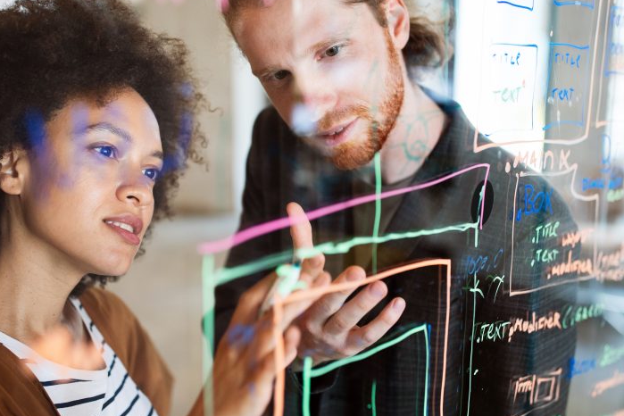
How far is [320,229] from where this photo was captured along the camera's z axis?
717 mm

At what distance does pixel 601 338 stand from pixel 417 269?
1.90ft

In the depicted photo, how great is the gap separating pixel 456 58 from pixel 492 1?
9 cm

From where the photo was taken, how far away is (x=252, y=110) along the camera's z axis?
644 millimetres

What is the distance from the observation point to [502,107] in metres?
0.90

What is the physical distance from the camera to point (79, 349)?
606 mm

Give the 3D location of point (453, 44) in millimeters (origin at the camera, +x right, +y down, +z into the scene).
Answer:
(170, -196, 822)

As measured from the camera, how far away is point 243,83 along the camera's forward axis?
0.63m

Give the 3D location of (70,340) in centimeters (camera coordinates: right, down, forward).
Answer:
(-21, 12, 60)

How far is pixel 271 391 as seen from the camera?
70cm

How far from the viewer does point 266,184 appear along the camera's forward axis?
674 millimetres

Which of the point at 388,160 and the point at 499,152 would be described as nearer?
the point at 388,160

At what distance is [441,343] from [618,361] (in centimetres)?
58

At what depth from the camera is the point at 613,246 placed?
3.93 ft

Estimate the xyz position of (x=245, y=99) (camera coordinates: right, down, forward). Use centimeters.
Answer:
(-6, -10, 64)

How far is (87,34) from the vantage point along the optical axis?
54cm

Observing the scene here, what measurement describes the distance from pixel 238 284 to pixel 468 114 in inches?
15.2

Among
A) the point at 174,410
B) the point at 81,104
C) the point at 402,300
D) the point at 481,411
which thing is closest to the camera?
the point at 81,104

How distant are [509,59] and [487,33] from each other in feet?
0.20

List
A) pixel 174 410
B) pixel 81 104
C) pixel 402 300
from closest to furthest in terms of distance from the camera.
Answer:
1. pixel 81 104
2. pixel 174 410
3. pixel 402 300

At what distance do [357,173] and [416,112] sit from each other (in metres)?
0.12

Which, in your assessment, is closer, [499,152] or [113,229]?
[113,229]
